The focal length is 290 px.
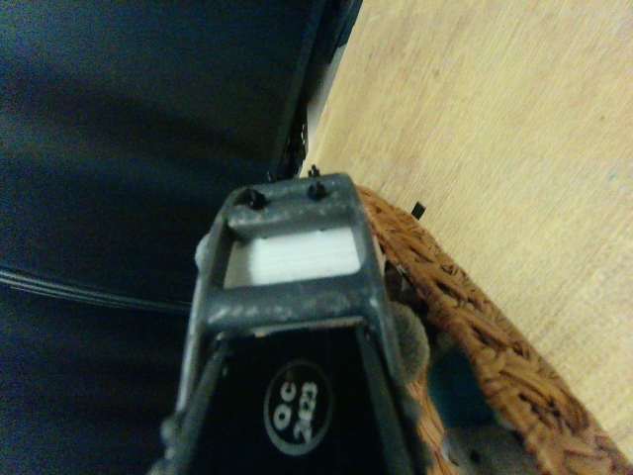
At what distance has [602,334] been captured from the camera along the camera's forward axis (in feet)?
0.394
